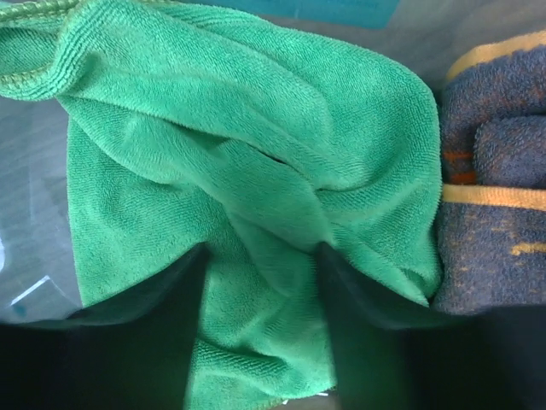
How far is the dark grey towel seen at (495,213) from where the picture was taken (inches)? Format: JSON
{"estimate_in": 4.8}
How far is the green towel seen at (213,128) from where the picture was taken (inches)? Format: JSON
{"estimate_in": 4.9}
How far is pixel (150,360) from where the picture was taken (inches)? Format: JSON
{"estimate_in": 3.2}
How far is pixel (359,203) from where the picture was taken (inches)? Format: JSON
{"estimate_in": 5.2}
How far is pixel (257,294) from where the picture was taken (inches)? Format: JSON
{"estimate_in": 5.6}
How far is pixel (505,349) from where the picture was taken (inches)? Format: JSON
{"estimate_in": 1.3}
